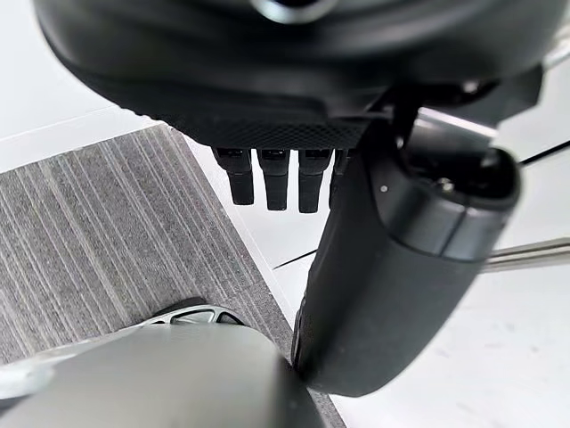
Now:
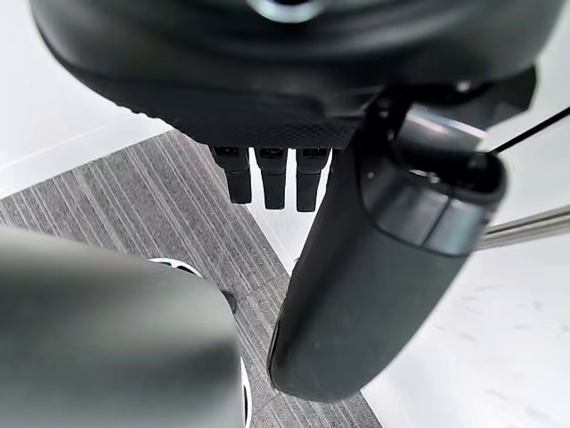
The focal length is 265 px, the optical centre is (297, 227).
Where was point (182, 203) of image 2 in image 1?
[157, 204]
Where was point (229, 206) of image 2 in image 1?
[207, 210]
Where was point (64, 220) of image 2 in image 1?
[25, 216]
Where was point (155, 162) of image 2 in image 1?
[130, 160]
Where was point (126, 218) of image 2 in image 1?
[95, 217]
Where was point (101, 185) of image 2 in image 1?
[69, 181]
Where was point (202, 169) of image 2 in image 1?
[181, 170]
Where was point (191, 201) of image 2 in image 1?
[168, 202]
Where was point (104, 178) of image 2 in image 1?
[73, 173]
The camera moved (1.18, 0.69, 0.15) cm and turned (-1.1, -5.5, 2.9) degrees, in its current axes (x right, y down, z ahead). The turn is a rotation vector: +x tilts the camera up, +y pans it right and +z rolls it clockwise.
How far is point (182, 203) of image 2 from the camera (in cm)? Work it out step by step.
Match in image 1: (157, 204)
Lens distortion: small
With the camera's turn undone = (157, 204) rotated by (1.1, 5.5, -2.9) degrees = (187, 206)
Disparity in x = 187 - 182 = 5 px, too small to triangulate
Depth by eye ≈ 60.5 cm
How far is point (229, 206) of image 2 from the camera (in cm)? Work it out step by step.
Match in image 1: (207, 210)
Lens distortion: small
With the camera's turn undone = (207, 210) rotated by (1.1, 5.5, -2.9) degrees = (234, 209)
Disparity in x = 234 - 229 = 5 px, too small to triangulate
Depth by eye ≈ 63.0 cm
